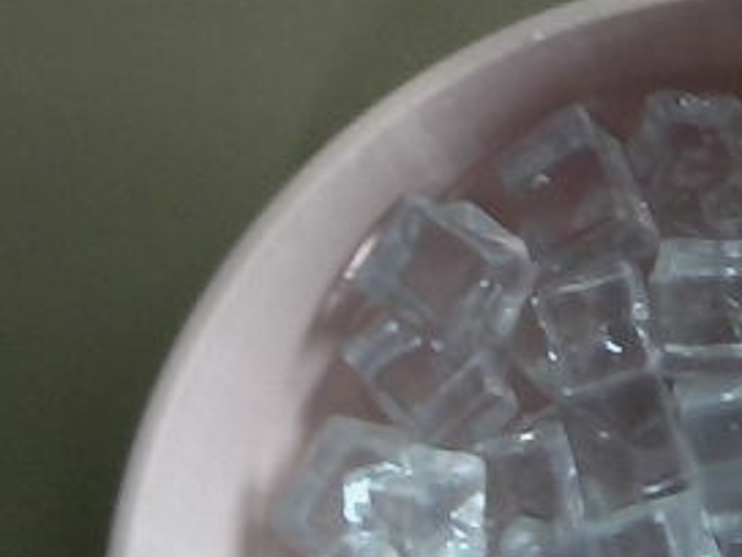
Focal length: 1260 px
Tell me how wide the ice located at x=574, y=192 is. (Unit: millimetres) Number only. -> 23
